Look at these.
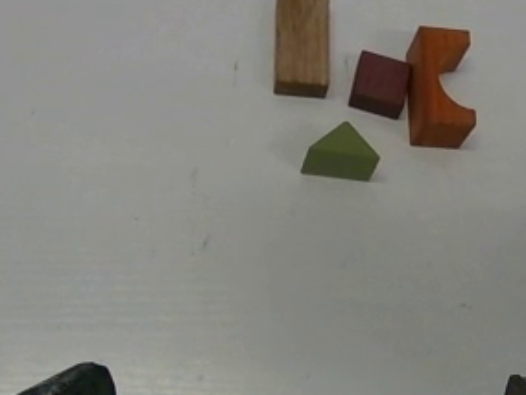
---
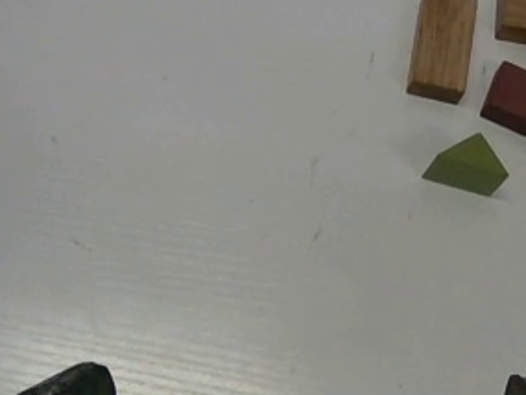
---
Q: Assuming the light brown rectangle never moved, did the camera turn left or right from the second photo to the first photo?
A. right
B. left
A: A
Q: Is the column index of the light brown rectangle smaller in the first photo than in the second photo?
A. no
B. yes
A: B
